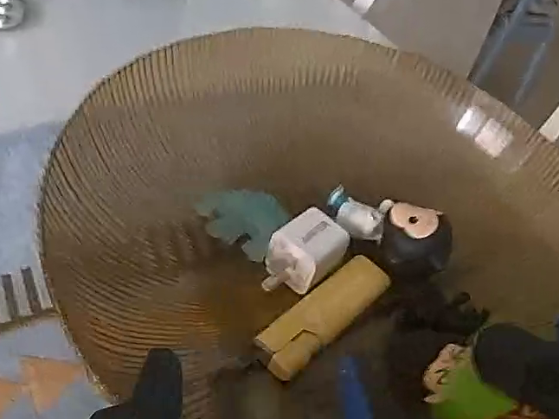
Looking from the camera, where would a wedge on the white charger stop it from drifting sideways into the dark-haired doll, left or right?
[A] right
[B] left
[A]
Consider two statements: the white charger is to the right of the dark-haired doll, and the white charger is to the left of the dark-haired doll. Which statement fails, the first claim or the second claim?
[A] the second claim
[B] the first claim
[B]
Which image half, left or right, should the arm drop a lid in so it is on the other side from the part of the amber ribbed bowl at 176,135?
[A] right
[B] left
[A]
